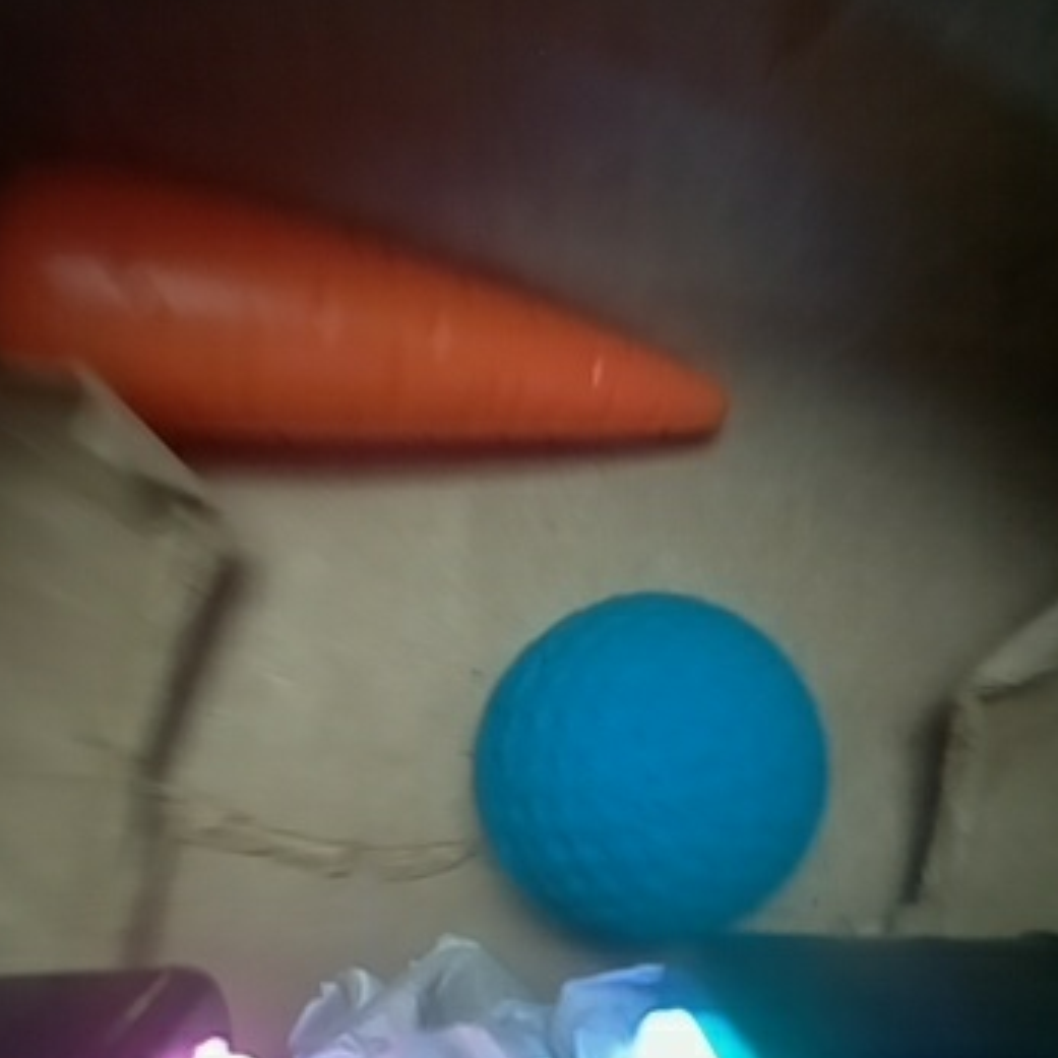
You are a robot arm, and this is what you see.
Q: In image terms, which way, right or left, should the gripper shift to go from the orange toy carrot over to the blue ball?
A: Right.
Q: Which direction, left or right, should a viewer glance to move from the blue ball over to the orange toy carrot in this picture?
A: Left.
